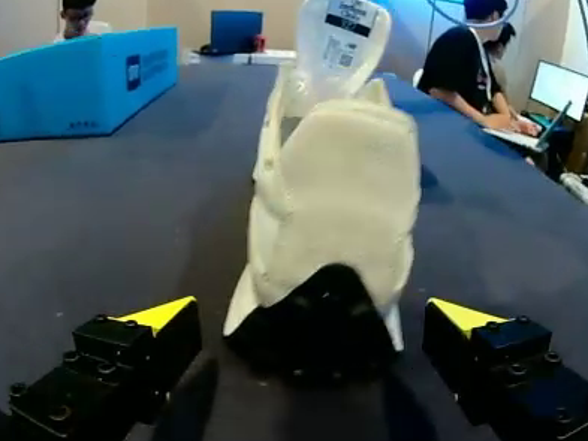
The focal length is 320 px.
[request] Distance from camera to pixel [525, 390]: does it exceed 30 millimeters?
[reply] yes
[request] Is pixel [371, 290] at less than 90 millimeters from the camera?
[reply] no
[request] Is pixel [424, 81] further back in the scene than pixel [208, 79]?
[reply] yes
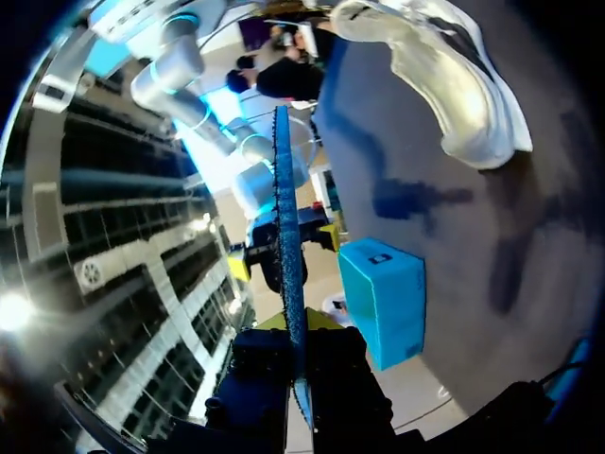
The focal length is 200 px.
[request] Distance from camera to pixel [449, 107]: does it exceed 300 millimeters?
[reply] no
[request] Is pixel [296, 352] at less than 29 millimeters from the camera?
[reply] no
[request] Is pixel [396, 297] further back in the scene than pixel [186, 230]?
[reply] no
